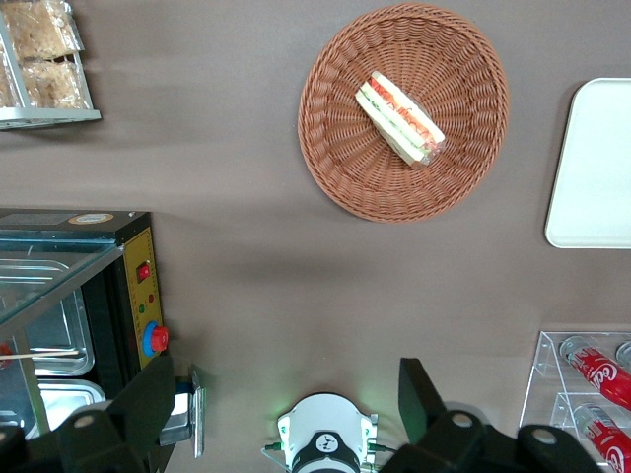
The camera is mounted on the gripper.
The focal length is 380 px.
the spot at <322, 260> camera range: 662 mm.
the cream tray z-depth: 604 mm.
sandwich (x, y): <400, 118>
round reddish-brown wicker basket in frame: Yes.
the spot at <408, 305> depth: 690 mm.
